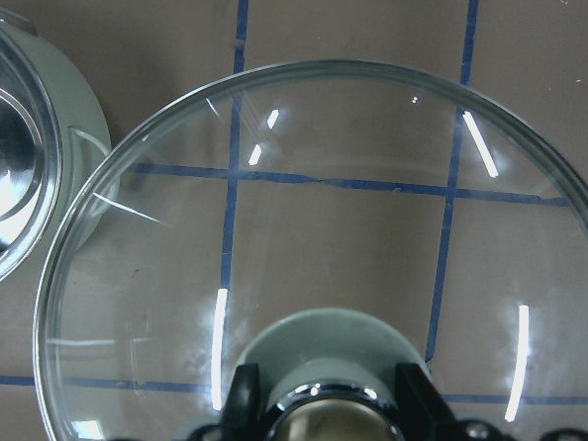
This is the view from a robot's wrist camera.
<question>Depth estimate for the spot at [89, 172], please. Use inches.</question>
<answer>About 14.7 inches.</answer>
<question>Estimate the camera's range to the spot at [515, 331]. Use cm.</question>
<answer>About 51.2 centimetres.</answer>
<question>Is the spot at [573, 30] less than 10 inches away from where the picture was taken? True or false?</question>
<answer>False.</answer>
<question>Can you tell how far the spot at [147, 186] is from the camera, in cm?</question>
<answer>About 43.3 centimetres.</answer>
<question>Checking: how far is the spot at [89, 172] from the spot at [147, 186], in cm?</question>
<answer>About 6.6 centimetres.</answer>
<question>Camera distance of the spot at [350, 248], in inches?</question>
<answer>About 19.6 inches.</answer>
